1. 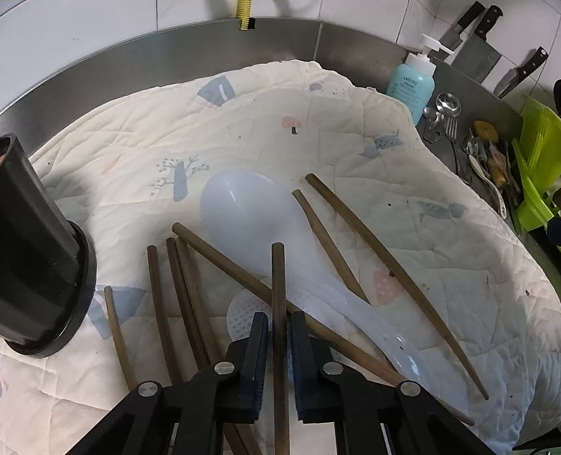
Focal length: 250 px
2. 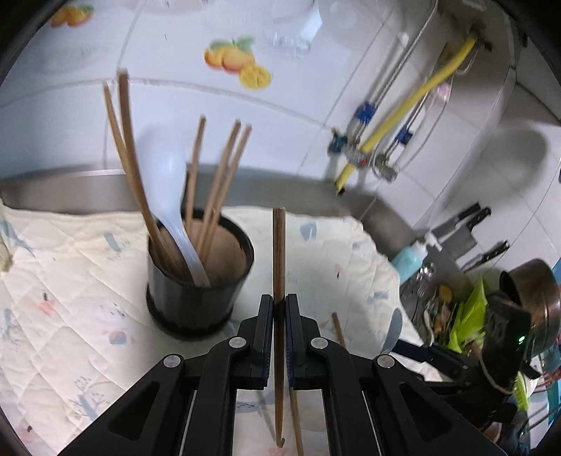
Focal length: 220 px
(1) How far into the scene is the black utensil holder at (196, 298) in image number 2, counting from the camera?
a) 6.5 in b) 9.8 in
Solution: a
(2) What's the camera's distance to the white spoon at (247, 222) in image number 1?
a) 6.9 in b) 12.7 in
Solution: a
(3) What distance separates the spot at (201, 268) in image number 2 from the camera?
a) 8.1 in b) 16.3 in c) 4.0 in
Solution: a
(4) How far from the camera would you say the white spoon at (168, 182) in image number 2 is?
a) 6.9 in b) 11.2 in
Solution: a
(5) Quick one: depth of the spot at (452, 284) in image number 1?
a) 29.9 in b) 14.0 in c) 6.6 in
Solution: c
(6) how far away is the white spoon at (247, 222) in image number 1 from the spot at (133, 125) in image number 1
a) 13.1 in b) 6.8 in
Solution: b
